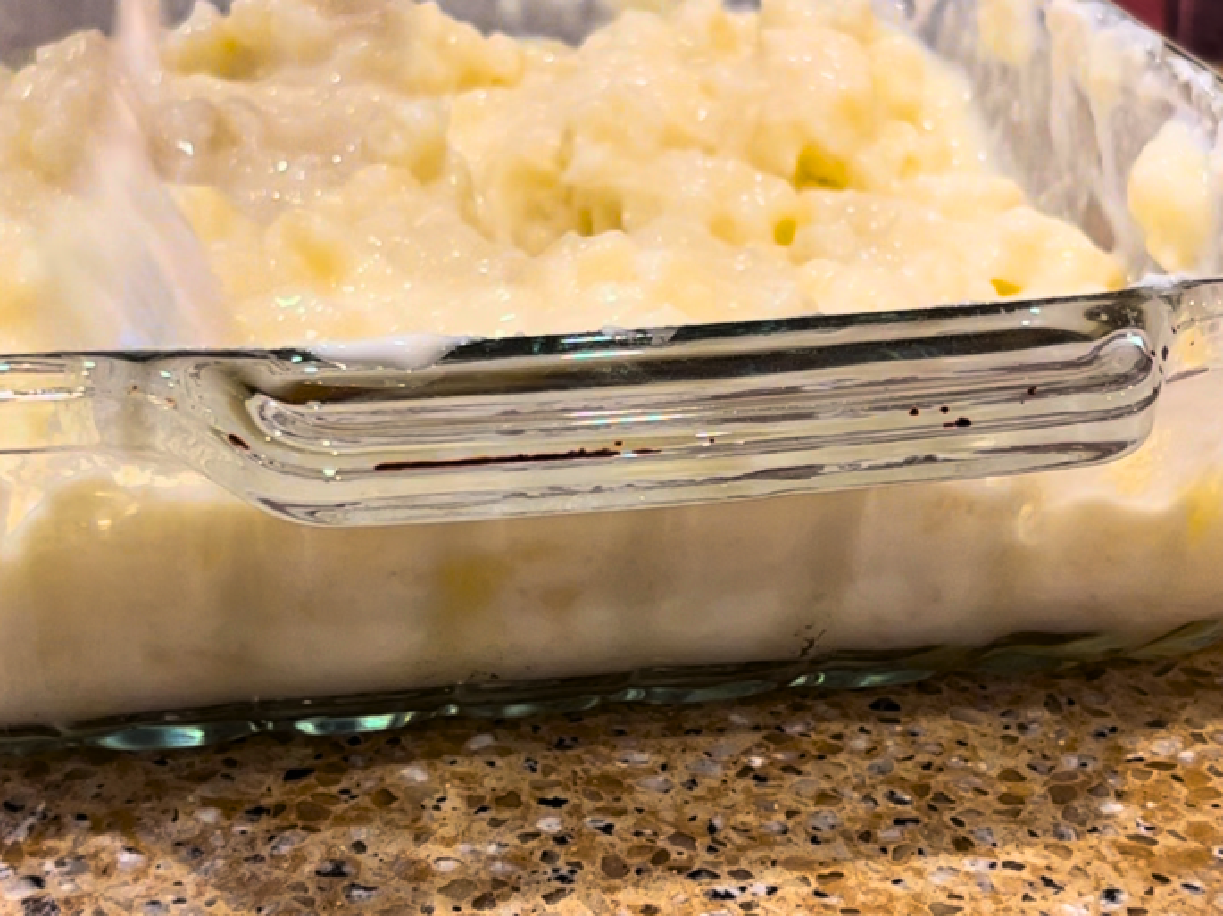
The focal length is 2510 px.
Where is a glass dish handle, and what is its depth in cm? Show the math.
Pixel: (691, 418)
Endpoints: (206, 454), (1163, 375)
Size in pixels = √((1163 − 206)² + (454 − 375)²) = 960 px
Real size ≈ 11.1 cm
Depth = focal length × real size ÷ size in pixels = 2510 × 11.1 ÷ 960 = 29.0 cm
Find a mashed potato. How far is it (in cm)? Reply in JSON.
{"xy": [459, 175], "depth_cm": 38.7}
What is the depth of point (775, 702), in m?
0.326
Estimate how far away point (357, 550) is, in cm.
29.9
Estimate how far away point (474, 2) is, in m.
0.439
